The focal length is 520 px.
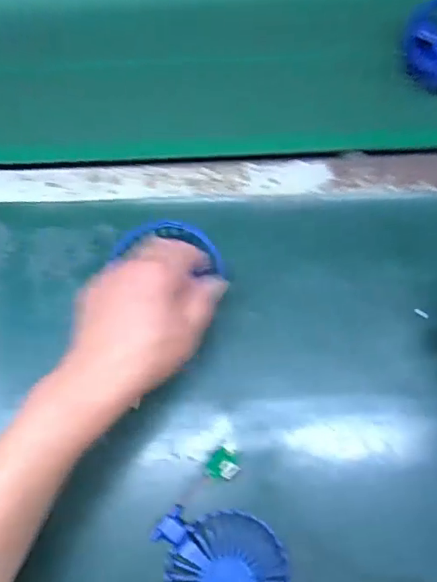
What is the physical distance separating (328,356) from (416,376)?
2.81 inches

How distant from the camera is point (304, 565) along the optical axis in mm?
372

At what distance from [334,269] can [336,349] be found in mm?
68

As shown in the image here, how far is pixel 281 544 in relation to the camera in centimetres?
37.0

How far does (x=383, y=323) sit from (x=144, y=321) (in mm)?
203

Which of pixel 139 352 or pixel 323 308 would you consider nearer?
pixel 139 352

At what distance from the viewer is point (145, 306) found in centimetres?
31.9

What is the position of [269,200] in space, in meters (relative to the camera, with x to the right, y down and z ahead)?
(0.045, -0.079, 0.455)

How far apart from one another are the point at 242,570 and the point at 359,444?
130 millimetres

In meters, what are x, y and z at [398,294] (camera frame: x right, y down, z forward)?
(0.150, 0.003, 0.421)

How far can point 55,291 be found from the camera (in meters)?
0.441

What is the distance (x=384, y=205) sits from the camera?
444 mm

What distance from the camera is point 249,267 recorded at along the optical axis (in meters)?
0.438

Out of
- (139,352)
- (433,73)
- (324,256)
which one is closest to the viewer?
(139,352)

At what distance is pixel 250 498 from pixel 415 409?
0.148 meters

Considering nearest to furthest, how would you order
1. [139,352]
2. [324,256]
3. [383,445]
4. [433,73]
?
1. [139,352]
2. [383,445]
3. [324,256]
4. [433,73]

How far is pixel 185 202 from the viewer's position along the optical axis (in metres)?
0.463

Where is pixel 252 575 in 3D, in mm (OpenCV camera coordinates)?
(23, 194, 338)

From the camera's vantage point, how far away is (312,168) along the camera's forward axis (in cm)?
46.6

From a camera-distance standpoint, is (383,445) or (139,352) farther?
(383,445)

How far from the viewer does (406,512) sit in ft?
1.239

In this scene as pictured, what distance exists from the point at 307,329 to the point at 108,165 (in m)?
0.229

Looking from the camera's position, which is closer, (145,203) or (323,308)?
(323,308)
